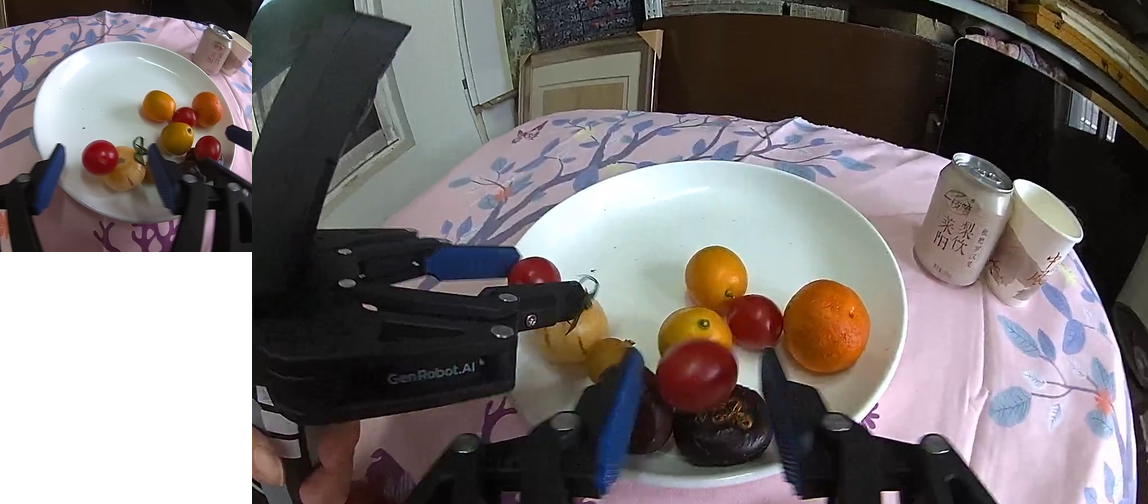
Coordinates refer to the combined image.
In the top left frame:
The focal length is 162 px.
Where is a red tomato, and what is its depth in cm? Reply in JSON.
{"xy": [99, 157], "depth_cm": 11.7}
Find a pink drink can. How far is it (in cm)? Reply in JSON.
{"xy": [215, 53], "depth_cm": 23.5}
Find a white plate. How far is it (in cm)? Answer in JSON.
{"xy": [98, 81], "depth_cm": 23.2}
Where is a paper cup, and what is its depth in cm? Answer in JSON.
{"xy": [240, 55], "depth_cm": 22.7}
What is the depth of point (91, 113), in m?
0.201
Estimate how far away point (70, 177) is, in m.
0.134
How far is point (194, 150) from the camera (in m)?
0.139
